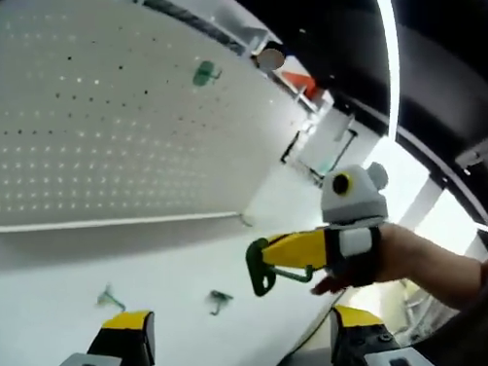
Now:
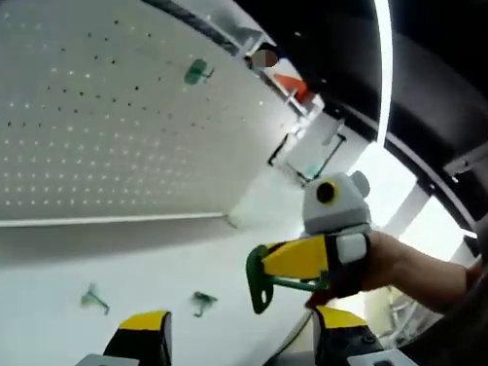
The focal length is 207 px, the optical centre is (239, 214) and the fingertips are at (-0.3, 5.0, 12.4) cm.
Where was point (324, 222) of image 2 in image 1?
[339, 213]
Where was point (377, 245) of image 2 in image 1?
[389, 238]
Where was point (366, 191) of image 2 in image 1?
[383, 182]
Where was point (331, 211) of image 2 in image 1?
[346, 203]
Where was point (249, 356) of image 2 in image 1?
[262, 354]
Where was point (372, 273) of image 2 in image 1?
[385, 265]
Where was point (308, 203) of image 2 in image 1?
[325, 194]
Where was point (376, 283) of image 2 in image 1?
[390, 276]
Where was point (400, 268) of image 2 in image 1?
[416, 261]
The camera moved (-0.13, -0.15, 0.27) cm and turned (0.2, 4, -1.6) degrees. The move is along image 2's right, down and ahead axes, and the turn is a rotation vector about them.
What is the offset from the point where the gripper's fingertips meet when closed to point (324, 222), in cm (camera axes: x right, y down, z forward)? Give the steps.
Same point in image 1: (339, 213)
Lens distortion: small
Corrected for the turn = (339, 213) rotated by (-0.2, -4, 1.6) degrees = (322, 216)
Shift in y = 216 - 222 = -6 px, too small to triangulate
Estimated depth: about 21.3 cm
Right of the camera: about 9.2 cm
Down from the camera: about 0.9 cm
Offset = (right, down, depth) - fingertips = (9.2, 0.9, 21.3) - (-0.3, 5.0, 12.4) = (9.5, -4.1, 8.9) cm
Between the fingers? no
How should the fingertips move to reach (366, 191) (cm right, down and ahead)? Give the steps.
Same point in image 1: (383, 182)
Lens distortion: too large to triangulate
Estimated depth: about 21.1 cm
Right of the camera: about 14.9 cm
Down from the camera: about -2.8 cm
Offset = (right, down, depth) - fingertips = (14.9, -2.8, 21.1) - (-0.3, 5.0, 12.4) = (15.2, -7.8, 8.7) cm
Between the fingers? no
